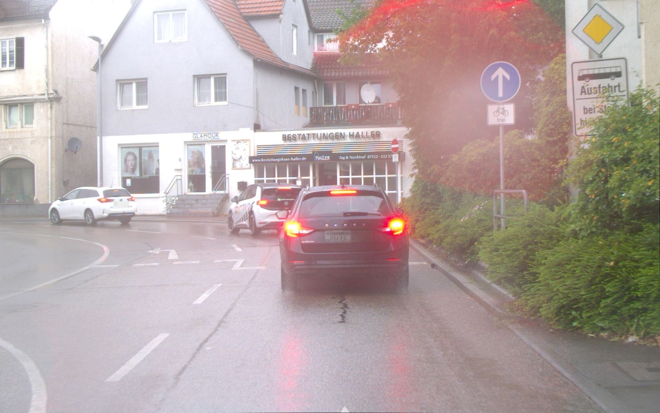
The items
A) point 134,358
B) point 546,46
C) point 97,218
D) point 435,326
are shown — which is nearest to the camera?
point 134,358

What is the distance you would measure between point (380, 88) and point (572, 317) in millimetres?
47502

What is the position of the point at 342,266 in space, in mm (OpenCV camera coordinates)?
(192, 819, 15123)

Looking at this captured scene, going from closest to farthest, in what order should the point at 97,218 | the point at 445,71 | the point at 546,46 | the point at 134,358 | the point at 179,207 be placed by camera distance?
the point at 134,358
the point at 445,71
the point at 546,46
the point at 97,218
the point at 179,207

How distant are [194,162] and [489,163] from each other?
31584 millimetres

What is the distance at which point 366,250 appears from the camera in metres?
15.1

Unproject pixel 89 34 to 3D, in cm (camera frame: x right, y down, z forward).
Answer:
(-1163, -813, 5738)

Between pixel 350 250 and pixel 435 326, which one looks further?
pixel 350 250

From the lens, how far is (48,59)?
5493 centimetres

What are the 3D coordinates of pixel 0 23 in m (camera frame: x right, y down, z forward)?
(-15.54, -8.42, 55.82)

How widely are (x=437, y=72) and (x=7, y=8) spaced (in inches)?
1414

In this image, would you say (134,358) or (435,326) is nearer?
(134,358)

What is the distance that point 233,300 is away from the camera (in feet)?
50.6

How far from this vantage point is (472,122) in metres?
24.7

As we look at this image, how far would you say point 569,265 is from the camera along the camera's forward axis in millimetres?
11799

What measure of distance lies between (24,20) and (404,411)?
50.2 meters

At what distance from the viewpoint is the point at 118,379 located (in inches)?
369

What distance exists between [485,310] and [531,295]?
1.64m

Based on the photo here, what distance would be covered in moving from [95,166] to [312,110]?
11040mm

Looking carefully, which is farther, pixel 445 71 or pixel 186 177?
pixel 186 177

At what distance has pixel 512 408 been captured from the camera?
8138 mm

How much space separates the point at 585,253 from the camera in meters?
11.8

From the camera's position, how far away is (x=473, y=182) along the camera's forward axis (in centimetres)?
2191
